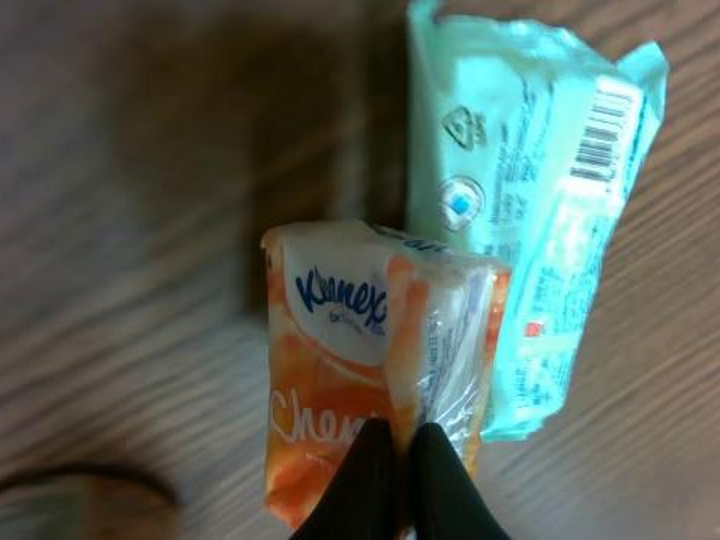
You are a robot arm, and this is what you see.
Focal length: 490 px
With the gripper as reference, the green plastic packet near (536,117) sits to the right.
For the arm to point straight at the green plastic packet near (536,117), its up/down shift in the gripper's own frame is 0.06 m up.
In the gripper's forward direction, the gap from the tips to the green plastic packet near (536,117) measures 0.05 m.
